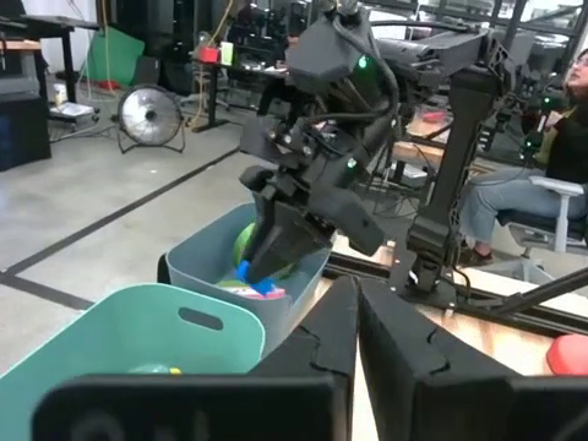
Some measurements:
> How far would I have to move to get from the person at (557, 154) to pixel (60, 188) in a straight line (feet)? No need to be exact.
Approx. 10 feet.
